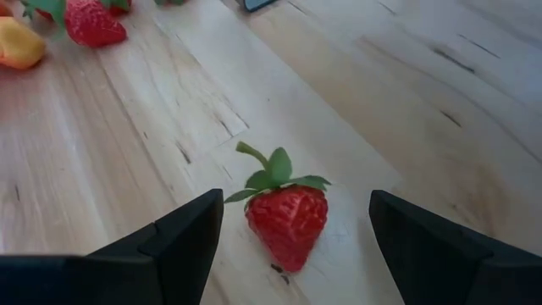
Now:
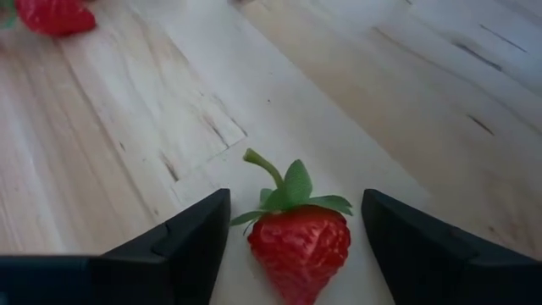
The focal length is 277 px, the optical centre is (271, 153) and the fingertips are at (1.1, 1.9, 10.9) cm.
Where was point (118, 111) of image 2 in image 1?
[143, 106]
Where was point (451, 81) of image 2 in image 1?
[429, 83]
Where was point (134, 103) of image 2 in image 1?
[156, 101]
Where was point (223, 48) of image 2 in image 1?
[231, 56]
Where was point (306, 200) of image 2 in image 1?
[288, 180]
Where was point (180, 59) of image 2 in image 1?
[195, 65]
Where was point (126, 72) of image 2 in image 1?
[150, 75]
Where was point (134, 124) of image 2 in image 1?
[155, 117]
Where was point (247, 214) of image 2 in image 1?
[244, 190]
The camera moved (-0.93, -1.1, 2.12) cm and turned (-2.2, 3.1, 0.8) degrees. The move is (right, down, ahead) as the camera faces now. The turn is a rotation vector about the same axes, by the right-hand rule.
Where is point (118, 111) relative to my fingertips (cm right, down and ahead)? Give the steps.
In image 1: (143, 106)
Lens distortion: small
Corrected for the turn = (143, 106) rotated by (2.2, -3.1, -0.8) degrees = (123, 96)
Shift in y = 96 − 111 = -15 px
Pixels from centre = 96 − 153 = -57 px
Depth = (focal length × move down − pixels from centre × move ahead) ÷ shift = (277 × (-1.1) − (-57) × 2.12) ÷ (-15) = (-304.7 − (-120.84)) ÷ (-15) = -183.86 ÷ (-15) = 12.3 cm
Right of the camera = (x − centre x) × depth ÷ focal length = (118 − 271) × 12.3 ÷ 277 = -6.8 cm
Down from the camera = (y − centre y) × depth ÷ focal length = (111 − 153) × 12.3 ÷ 277 = -1.9 cm
From the fingertips = (right, down, depth) − fingertips = (-6.8, -1.9, 12.3) − (1.1, 1.9, 10.9) = (-7.9, -3.8, 1.4) cm
If I closed now, would that point be between the fingertips? no
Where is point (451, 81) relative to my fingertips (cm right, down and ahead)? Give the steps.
In image 1: (429, 83)
Lens distortion: small
Corrected for the turn = (429, 83) rotated by (2.2, -3.1, -0.8) degrees = (410, 72)
Shift in x = 410 − 451 = -41 px
Pixels from centre = 410 − 271 = 139 px
Depth = (focal length × move right − pixels from centre × move ahead) ÷ shift = (277 × (-0.93) − 139 × 2.12) ÷ (-41) = (-257.61 − 294.68) ÷ (-41) = -552.29 ÷ (-41) = 13.5 cm
Right of the camera ≈ 8.9 cm
Down from the camera ≈ -3.6 cm
From the fingertips = (right, down, depth) − fingertips = (8.9, -3.6, 13.5) − (1.1, 1.9, 10.9) = (7.8, -5.5, 2.6) cm
If I closed now, would that point be between the fingertips? no
